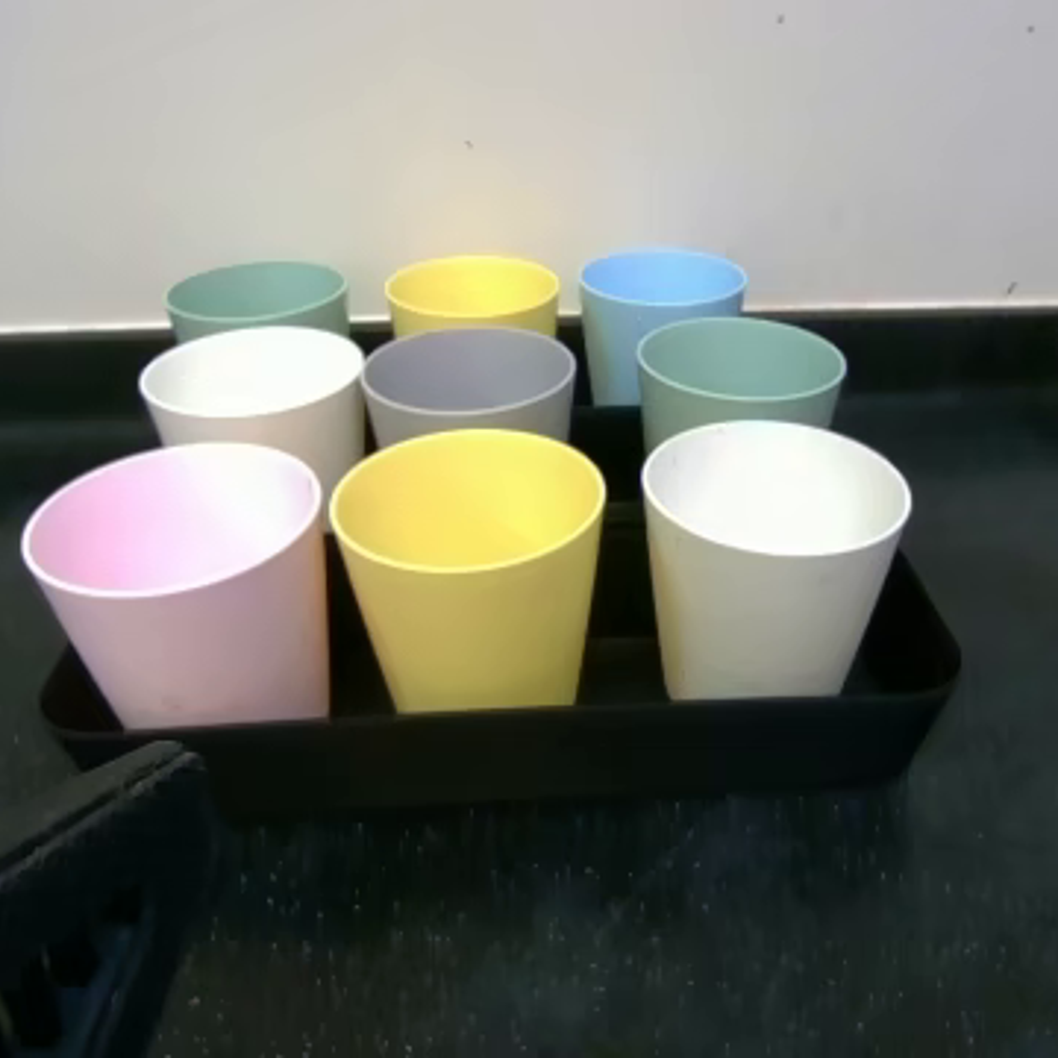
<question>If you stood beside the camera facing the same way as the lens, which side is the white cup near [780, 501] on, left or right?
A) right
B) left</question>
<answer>A)</answer>
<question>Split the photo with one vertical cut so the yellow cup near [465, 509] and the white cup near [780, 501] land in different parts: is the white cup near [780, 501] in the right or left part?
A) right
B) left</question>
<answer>A)</answer>
